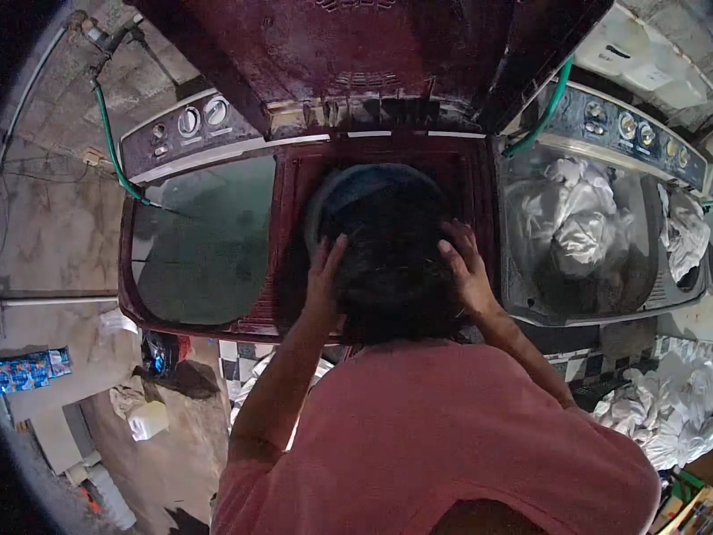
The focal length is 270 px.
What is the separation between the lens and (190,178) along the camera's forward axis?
75.0cm

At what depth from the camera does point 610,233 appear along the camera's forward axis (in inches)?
20.00

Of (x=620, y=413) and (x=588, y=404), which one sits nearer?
(x=620, y=413)

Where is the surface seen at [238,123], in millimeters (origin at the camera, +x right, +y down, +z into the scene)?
(-235, -272, 440)

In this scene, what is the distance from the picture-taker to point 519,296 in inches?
17.36

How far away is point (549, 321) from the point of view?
0.433 m

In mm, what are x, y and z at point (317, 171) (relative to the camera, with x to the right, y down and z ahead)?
(-81, -189, 516)

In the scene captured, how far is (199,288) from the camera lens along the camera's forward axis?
0.676 meters

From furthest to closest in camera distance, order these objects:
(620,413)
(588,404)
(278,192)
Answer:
(588,404) > (620,413) > (278,192)

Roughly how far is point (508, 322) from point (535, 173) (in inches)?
17.37

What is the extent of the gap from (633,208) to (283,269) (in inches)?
37.77

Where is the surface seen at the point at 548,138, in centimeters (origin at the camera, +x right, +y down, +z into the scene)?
(39.1, -27.6, 42.0)

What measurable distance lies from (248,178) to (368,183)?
57.1cm

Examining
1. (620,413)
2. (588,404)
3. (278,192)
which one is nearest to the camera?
(278,192)

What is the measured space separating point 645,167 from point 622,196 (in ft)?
0.479

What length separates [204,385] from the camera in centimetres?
134.8

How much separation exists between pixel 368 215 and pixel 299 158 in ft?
0.609

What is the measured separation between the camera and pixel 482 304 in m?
0.329

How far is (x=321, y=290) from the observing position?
0.357 m

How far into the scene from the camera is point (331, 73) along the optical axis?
1.001 feet

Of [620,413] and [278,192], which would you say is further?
[620,413]

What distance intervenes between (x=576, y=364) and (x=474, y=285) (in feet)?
5.171
